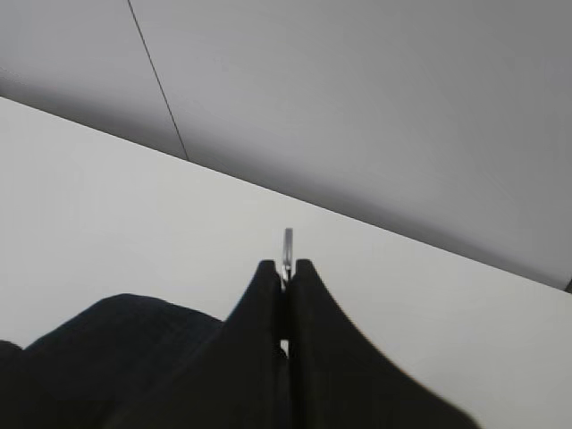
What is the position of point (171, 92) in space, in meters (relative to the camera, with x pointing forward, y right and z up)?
(0.425, -0.113, 0.102)

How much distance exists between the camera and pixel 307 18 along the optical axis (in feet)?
0.974

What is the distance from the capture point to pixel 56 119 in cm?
55.1

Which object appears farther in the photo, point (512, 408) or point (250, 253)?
point (250, 253)

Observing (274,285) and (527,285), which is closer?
(274,285)

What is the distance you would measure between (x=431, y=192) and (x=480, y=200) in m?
0.038

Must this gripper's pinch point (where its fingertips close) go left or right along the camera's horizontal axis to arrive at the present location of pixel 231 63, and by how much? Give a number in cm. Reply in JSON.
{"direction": "left", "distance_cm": 4.6}

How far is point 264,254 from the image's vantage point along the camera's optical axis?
1.217ft

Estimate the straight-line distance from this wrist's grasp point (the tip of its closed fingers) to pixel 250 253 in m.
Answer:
0.255

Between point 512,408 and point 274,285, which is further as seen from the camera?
point 512,408

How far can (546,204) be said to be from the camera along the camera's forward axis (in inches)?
12.44

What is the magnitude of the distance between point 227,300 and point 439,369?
0.160 metres

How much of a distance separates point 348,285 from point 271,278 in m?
0.248

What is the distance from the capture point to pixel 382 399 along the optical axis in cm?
6.1

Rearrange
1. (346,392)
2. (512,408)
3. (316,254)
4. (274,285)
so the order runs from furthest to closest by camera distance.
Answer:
(316,254), (512,408), (274,285), (346,392)

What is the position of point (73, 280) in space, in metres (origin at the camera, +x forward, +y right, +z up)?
(0.379, -0.184, -0.070)

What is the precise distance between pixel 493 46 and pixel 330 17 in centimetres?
10.2

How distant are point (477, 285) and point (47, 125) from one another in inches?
20.10

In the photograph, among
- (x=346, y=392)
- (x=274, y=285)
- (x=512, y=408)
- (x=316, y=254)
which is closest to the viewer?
(x=346, y=392)

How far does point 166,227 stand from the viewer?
0.406 meters

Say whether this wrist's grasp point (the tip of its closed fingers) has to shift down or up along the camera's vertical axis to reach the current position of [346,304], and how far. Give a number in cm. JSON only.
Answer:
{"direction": "down", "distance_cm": 5.4}

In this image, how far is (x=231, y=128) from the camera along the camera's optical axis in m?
0.427

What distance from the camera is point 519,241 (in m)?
0.355

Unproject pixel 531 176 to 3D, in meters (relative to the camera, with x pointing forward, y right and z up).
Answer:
(0.306, 0.168, 0.015)

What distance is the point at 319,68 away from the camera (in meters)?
0.326

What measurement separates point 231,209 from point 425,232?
0.597ft

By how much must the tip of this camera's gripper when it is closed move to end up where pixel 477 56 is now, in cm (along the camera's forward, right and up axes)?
(14.0, 11.3, 10.9)
